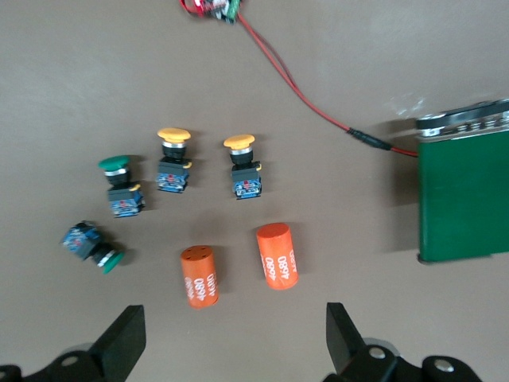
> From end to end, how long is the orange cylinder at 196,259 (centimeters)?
8.8 cm
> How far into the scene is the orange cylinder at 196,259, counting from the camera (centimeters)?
42.2 cm
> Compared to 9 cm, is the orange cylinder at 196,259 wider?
No
